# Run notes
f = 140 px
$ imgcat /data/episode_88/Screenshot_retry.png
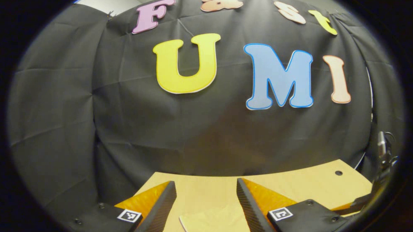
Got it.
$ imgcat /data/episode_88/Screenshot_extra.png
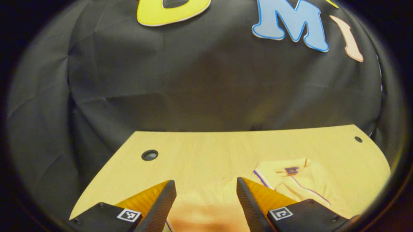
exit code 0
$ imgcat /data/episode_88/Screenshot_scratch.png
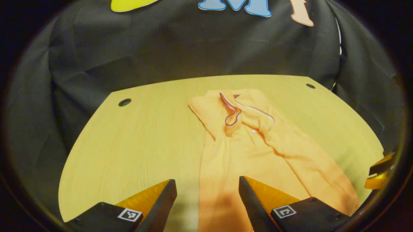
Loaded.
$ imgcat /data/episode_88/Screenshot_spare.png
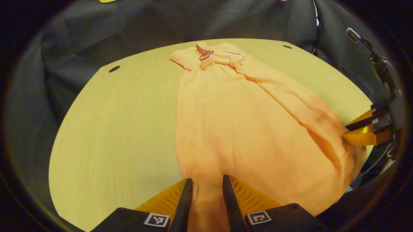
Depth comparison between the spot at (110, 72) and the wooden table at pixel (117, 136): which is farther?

The spot at (110, 72).

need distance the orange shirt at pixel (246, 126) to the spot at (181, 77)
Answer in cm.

21.9 cm.

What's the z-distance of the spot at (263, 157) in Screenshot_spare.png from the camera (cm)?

16.3 cm.

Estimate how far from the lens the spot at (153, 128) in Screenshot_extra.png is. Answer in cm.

52.2 cm.

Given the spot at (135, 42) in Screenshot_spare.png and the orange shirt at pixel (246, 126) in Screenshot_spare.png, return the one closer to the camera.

The orange shirt at pixel (246, 126) in Screenshot_spare.png.

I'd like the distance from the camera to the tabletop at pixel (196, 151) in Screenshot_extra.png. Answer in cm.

38.8 cm.

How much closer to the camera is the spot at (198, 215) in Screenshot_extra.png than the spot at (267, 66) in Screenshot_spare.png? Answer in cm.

14.5 cm.

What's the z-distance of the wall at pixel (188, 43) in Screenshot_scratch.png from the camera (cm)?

49.8 cm.

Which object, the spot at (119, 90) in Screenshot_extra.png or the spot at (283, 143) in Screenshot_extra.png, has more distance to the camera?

The spot at (119, 90) in Screenshot_extra.png.

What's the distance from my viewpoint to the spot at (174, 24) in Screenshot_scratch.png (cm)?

42.8 cm.

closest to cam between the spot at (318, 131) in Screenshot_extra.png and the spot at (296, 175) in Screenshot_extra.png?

The spot at (296, 175) in Screenshot_extra.png.

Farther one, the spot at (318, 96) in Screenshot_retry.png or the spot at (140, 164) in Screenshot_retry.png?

The spot at (140, 164) in Screenshot_retry.png.

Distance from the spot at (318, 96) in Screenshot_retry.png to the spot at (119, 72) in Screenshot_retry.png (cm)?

112.0 cm.

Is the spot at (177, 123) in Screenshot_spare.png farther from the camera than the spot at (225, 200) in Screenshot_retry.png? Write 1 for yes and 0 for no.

0

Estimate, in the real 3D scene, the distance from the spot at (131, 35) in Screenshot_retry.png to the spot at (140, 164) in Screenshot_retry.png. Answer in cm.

92.4 cm.

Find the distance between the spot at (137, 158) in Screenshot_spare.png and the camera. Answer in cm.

17.2 cm.

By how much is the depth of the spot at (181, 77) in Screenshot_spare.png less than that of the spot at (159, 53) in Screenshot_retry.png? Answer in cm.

27.7 cm.

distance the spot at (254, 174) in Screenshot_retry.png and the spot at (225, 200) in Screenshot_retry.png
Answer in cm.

25.3 cm.

